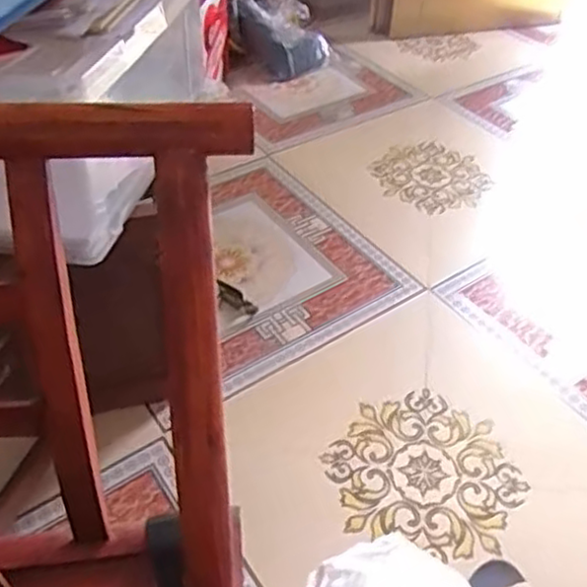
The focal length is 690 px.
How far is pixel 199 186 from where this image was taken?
1.537ft

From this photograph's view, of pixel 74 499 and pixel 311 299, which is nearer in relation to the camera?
pixel 74 499

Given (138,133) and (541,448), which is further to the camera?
(541,448)

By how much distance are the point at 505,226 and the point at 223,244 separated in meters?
0.613

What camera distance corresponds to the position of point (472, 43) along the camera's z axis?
207.0 cm

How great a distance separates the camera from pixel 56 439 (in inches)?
22.91

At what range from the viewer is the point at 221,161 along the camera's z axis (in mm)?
1523

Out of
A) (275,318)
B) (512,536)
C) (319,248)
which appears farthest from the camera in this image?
(319,248)

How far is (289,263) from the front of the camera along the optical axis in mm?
1365

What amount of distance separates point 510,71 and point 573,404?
117.4cm

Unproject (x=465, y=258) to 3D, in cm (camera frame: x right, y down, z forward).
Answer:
(35.0, -7.1, 138.7)

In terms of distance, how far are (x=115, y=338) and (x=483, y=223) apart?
0.831m

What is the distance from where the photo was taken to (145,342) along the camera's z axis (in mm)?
1068

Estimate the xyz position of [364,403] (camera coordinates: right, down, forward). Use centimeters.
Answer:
(11.6, 17.6, 113.3)

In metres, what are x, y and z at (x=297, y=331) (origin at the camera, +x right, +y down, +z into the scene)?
(0.008, 0.066, 1.246)

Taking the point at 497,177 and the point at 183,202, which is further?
the point at 497,177

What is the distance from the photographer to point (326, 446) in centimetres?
107.9

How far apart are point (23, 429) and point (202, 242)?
229 millimetres

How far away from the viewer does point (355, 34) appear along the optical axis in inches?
84.15

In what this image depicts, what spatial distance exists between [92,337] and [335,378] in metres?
0.396

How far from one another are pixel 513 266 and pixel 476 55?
95.9 cm

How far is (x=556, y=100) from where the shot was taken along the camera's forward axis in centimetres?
188.1

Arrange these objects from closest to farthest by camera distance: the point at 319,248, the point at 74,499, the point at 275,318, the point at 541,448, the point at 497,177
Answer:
1. the point at 74,499
2. the point at 541,448
3. the point at 275,318
4. the point at 319,248
5. the point at 497,177
